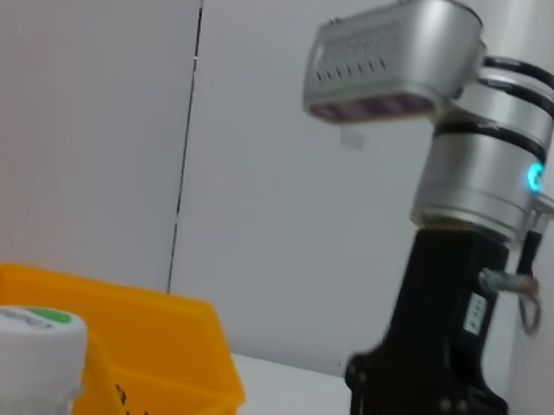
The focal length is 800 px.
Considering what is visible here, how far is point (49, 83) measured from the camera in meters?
0.70

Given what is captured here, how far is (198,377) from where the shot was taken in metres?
0.57

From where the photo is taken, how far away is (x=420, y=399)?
415 mm

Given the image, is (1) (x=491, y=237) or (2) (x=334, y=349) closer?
(1) (x=491, y=237)

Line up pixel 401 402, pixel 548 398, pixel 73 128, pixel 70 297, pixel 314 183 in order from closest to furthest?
pixel 401 402
pixel 70 297
pixel 73 128
pixel 314 183
pixel 548 398

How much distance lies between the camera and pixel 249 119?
0.94 meters

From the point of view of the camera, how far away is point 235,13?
0.93m

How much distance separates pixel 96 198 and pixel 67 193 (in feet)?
0.16

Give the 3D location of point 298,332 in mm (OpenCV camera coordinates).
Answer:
(26, 147, 939)

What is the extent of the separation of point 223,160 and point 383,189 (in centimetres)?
19.2

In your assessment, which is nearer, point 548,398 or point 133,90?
point 133,90

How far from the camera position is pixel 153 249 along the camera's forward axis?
3.039 ft

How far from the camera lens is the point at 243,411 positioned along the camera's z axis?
0.73m

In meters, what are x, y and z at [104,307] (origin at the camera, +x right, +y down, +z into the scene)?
(-0.128, 0.075, 0.600)

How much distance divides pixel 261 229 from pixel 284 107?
14.5 centimetres

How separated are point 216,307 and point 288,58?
0.31 metres

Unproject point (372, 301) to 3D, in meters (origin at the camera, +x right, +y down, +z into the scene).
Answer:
(0.109, 0.107, 0.915)

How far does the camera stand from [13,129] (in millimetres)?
665

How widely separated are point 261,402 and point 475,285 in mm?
391

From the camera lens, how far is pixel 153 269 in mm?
933

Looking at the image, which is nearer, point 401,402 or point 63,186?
point 401,402

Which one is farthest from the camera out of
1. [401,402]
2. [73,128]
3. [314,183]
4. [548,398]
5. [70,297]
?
[548,398]

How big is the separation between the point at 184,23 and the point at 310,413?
0.46 metres
